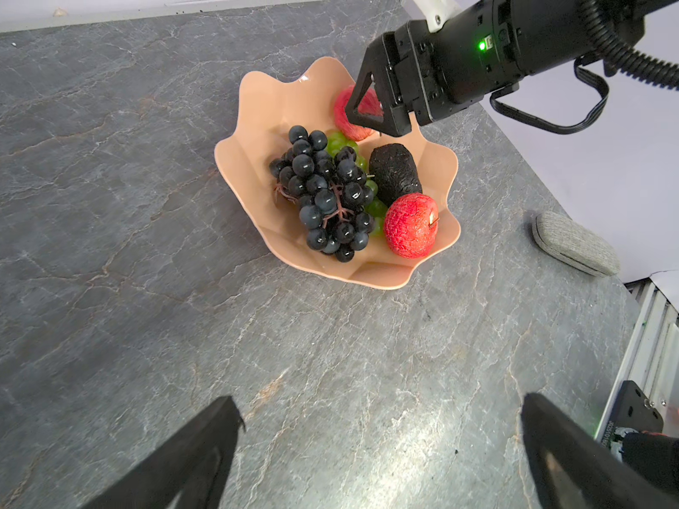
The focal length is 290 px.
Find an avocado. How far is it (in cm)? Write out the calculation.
Location: (392, 166)
Opposite edges: (374, 179), (415, 166)
Size in the image = sqrt((415 - 374)^2 + (179 - 166)^2) = 43 px
Physical size: about 4.7 cm
Distance from the camera = focal length * physical size / size in the image = 290 * 4.7 / 43 = 31.7 cm
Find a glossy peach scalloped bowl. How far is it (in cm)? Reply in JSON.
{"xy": [276, 104], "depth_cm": 30.5}
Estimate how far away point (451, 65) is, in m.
0.210
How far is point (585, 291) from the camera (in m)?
0.448
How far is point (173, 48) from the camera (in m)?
0.334
